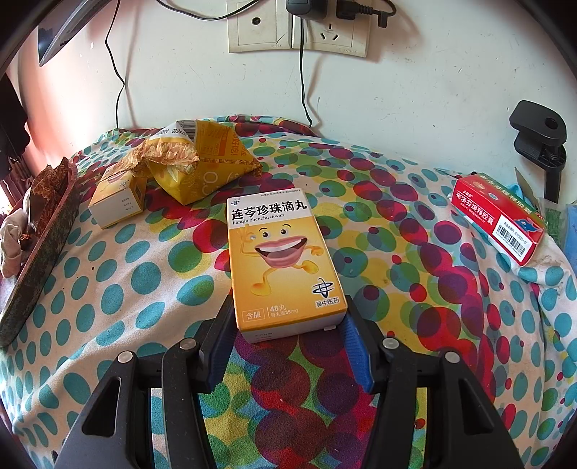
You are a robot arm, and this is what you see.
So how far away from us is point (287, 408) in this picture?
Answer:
Roughly 91 mm.
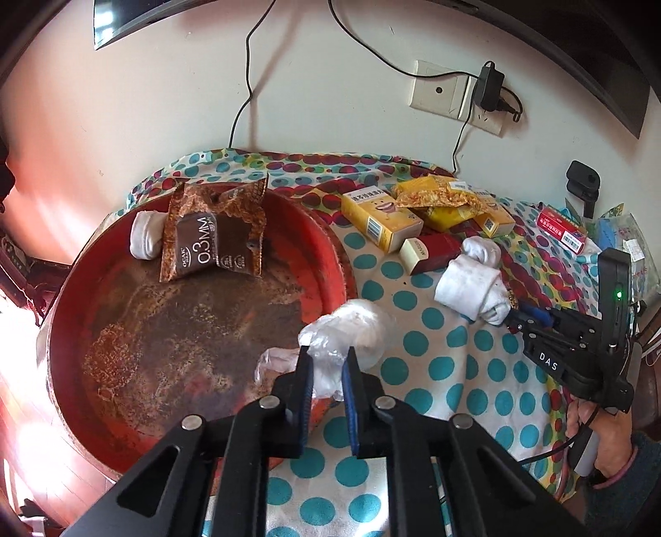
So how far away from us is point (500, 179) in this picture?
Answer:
Roughly 378 mm.
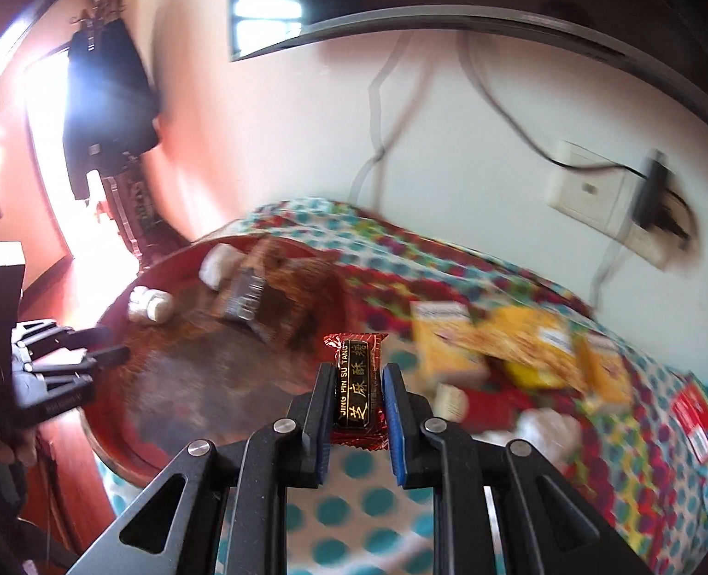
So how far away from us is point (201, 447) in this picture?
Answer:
Roughly 64 mm.
